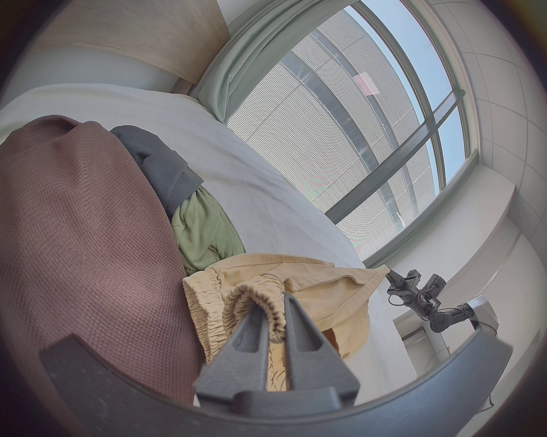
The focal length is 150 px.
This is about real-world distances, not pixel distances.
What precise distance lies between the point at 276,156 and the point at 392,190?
1307mm

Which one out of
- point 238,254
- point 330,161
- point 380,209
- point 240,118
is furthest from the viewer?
point 380,209

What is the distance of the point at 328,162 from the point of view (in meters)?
1.215

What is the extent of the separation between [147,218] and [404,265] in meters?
2.295

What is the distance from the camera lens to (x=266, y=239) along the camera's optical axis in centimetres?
30.2

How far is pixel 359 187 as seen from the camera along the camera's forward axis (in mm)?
1332

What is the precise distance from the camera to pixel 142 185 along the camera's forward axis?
110mm

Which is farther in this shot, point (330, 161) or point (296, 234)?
point (330, 161)

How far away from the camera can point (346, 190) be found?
4.558ft

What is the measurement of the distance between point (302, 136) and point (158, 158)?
1.156 meters

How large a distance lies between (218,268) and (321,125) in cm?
121.9

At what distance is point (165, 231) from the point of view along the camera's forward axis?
0.116 metres

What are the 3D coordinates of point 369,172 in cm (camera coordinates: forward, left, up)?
(129.9, -97.7, 47.9)

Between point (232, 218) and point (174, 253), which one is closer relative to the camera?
point (174, 253)

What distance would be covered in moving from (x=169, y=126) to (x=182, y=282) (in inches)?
15.09

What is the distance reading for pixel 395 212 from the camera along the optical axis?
4.871ft

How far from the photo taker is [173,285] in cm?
10.0

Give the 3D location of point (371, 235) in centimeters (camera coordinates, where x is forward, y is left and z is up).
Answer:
(162.7, -122.7, -20.0)

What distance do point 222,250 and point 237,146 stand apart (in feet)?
2.097

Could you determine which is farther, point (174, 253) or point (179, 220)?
point (179, 220)

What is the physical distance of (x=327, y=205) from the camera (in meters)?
1.468

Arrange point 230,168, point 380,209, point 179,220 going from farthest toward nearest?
point 380,209 → point 230,168 → point 179,220

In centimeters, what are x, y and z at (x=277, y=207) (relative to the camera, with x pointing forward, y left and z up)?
(48.3, -1.4, 4.0)
